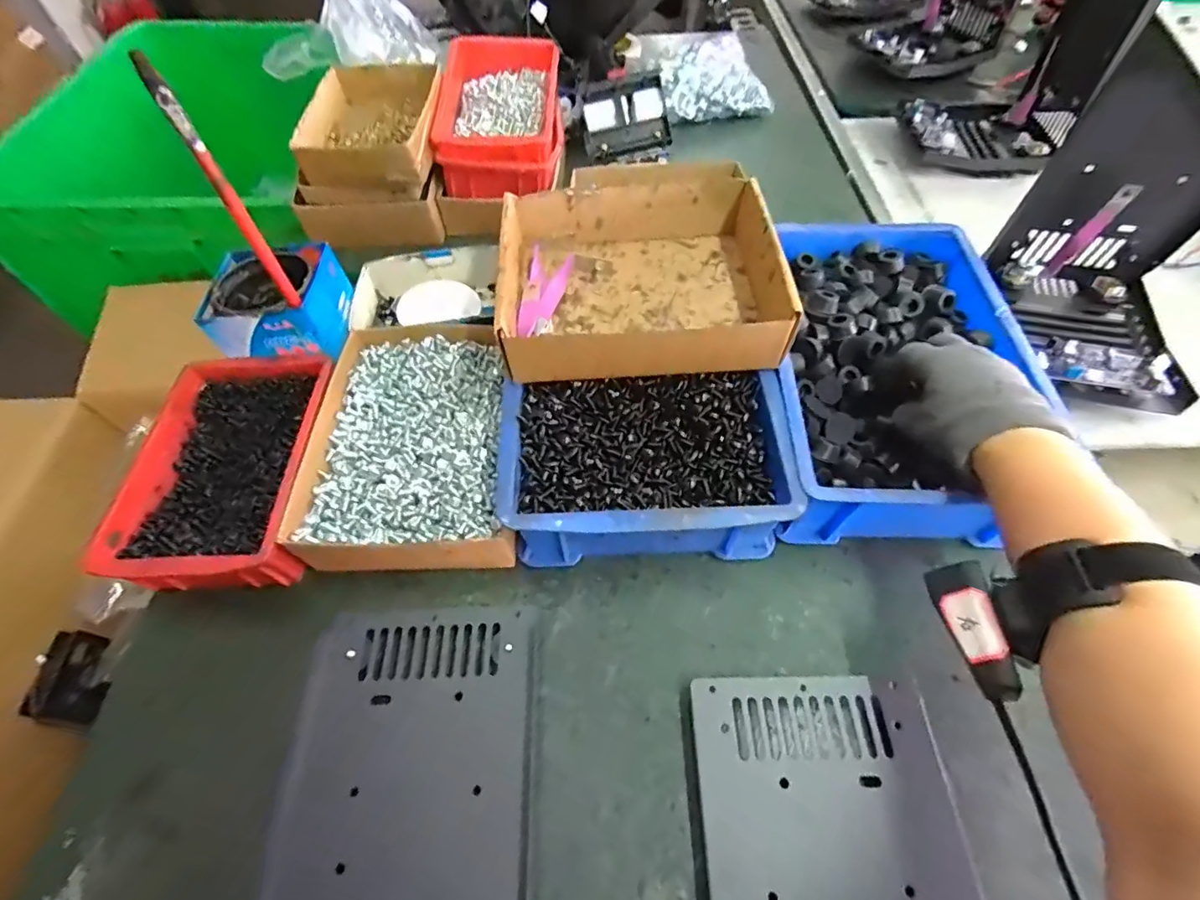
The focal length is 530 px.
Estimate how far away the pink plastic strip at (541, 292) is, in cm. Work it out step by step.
Endpoints: (539, 250), (517, 336)
True size ≈ 7.6 cm
Apparent size = √((539 - 517)² + (336 - 250)²) = 89 px
Depth = focal length × true size / apparent size = 530 × 7.6 / 89 = 45.3 cm
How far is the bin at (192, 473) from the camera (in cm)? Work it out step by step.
Endpoints: (83, 566), (305, 566)
True size ≈ 18.1 cm
Apparent size = 305 - 83 = 222 px
Depth = focal length × true size / apparent size = 530 × 18.1 / 222 = 43.2 cm
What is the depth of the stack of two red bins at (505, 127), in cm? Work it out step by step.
Endpoints: (497, 36), (497, 198)
True size ≈ 19.6 cm
Apparent size = 198 - 36 = 162 px
Depth = focal length × true size / apparent size = 530 × 19.6 / 162 = 64.1 cm
